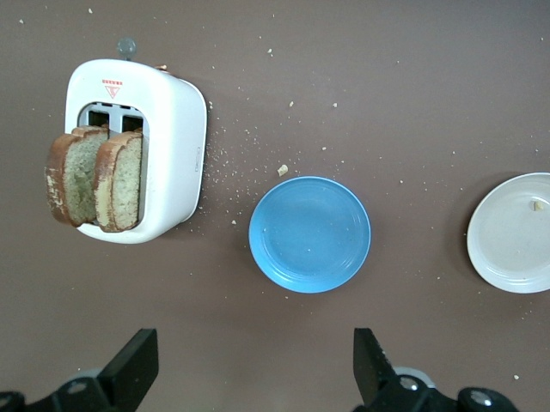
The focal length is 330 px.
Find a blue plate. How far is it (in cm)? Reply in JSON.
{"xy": [310, 227], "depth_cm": 55.9}
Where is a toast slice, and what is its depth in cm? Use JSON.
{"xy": [71, 158], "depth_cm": 33.9}
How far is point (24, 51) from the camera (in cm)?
53.5
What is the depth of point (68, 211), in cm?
34.8
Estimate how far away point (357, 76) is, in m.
0.512
